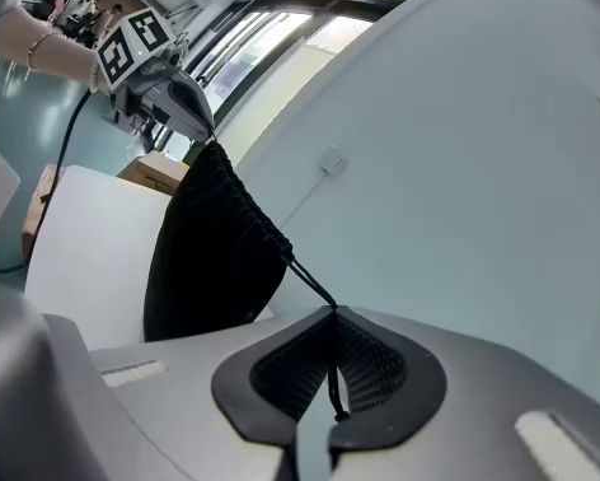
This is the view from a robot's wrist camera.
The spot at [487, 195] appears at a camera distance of 16.6 inches.
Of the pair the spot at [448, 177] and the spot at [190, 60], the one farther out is the spot at [190, 60].
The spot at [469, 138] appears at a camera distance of 17.1 inches.
